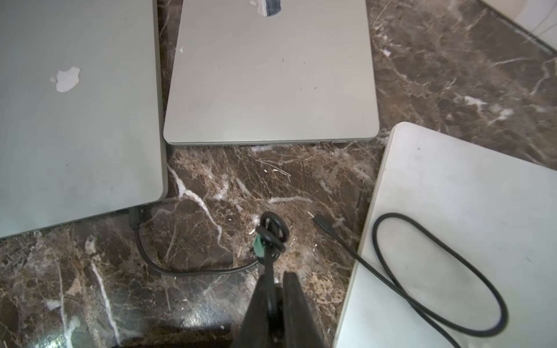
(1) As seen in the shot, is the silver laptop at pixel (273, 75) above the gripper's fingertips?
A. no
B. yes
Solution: B
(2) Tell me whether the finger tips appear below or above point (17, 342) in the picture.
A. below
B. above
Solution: B
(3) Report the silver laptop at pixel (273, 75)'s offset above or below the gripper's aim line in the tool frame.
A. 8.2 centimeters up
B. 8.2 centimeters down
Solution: A
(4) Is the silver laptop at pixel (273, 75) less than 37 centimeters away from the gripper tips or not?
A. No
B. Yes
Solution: B
